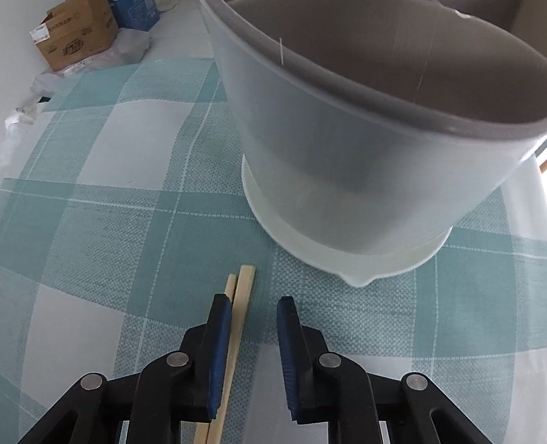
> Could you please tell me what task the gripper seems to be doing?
Picking up thin wooden sticks
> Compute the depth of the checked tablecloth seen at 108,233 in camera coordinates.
0.143 metres
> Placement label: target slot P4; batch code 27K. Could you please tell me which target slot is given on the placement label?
P4
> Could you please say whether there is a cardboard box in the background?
Yes, at the top left
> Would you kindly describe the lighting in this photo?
Soft and rather dim
